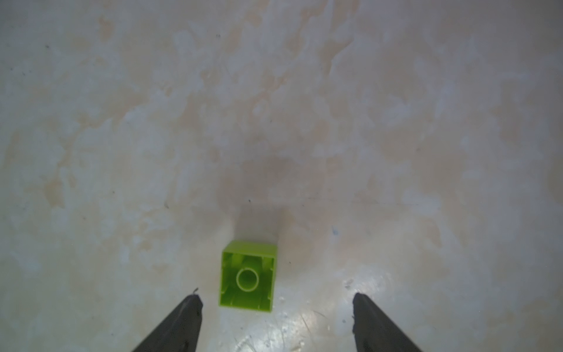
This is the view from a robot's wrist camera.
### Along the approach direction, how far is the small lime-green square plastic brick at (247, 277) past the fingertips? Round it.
around 1 inch

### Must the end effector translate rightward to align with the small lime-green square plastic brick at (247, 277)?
no

